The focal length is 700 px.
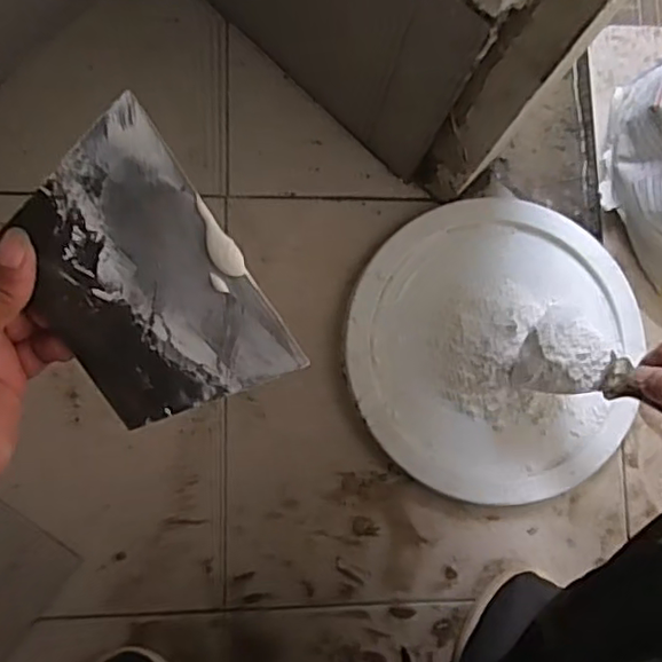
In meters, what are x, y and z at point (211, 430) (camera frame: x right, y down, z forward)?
(-0.118, 0.097, 0.684)

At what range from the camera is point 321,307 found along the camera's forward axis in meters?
0.706

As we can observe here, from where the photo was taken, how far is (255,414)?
26.99 inches

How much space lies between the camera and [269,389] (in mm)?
685

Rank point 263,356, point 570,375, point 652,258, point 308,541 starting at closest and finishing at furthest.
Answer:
point 263,356
point 570,375
point 308,541
point 652,258

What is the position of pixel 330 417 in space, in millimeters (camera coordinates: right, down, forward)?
(-1, 86, 691)

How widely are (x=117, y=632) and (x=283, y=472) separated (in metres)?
0.215

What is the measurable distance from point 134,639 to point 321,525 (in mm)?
206

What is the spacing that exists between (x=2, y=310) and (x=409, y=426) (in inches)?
17.56

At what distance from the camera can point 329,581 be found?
2.239 ft

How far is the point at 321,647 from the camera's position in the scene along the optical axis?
67.3cm

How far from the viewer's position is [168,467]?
2.218 feet

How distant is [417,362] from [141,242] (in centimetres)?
41.1

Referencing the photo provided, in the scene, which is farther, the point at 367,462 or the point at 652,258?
the point at 652,258

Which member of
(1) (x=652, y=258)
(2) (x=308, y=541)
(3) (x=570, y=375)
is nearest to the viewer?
(3) (x=570, y=375)

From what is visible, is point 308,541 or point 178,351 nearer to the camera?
point 178,351

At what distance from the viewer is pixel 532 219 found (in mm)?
726

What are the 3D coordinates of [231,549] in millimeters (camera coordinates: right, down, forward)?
(-97, 213, 677)

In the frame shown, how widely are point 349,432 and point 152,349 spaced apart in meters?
0.374

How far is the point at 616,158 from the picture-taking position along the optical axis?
0.755 meters

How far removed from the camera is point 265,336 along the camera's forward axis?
0.343 meters

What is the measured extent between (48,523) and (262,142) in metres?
0.433
